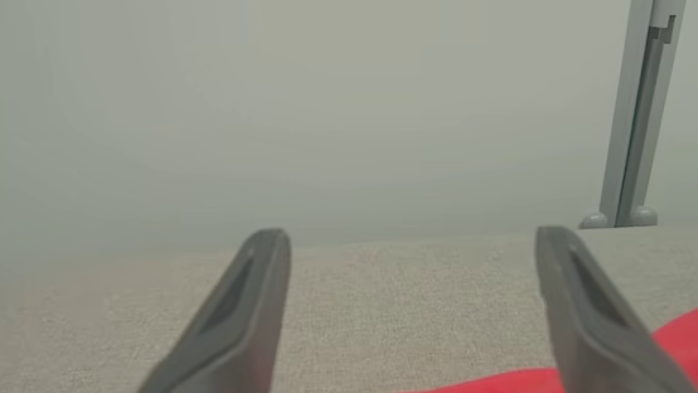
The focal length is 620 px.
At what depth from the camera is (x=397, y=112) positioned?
75.0cm

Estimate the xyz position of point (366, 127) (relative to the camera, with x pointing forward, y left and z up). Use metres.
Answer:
(0.756, -0.022, 0.083)

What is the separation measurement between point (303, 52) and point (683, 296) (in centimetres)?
48.1

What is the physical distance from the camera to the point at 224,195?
782 millimetres

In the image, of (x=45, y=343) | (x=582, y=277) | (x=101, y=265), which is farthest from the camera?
(x=101, y=265)

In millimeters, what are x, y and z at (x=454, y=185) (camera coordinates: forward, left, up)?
(794, -137, 14)

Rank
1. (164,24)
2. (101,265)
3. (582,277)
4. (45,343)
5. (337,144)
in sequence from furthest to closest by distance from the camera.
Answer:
(337,144) → (164,24) → (101,265) → (45,343) → (582,277)

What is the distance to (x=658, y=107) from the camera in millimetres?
770

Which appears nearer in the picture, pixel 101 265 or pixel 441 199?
pixel 101 265

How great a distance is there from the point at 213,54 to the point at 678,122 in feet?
1.947

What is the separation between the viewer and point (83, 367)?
1.274 feet

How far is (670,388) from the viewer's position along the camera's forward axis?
68mm

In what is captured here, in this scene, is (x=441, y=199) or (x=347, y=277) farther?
(x=441, y=199)

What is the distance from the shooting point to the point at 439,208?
805mm

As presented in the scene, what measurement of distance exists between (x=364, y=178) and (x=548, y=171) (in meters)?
0.243

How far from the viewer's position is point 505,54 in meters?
0.727

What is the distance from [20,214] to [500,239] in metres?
0.576

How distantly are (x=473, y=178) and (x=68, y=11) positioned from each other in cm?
49.6

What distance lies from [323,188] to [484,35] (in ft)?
0.886

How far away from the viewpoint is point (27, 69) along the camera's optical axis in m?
0.706

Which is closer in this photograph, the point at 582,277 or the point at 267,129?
the point at 582,277

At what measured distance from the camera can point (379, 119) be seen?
29.62 inches

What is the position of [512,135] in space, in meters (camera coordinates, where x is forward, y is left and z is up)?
(0.770, -0.207, 0.078)
